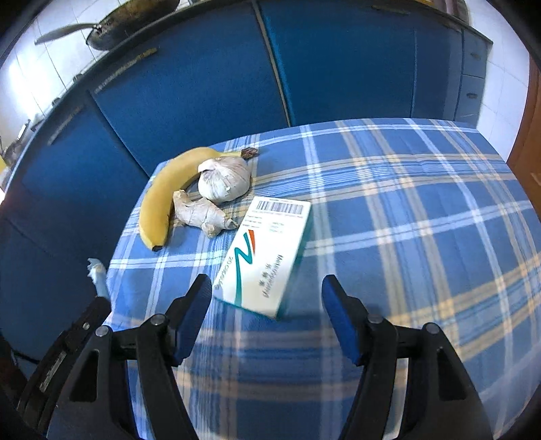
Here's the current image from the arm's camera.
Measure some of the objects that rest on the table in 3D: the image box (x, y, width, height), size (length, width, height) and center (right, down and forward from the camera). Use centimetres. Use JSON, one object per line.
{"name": "ginger root", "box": [173, 190, 65, 48], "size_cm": [8.8, 2.7, 2.4], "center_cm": [-6.8, -0.4, 18.8]}

